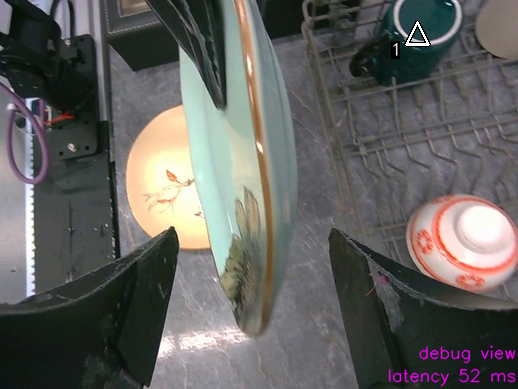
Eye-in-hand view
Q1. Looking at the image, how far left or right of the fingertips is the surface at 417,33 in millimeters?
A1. Around 177 millimeters to the right.

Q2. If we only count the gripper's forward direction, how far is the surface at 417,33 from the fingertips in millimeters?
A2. That'd be 270 millimeters.

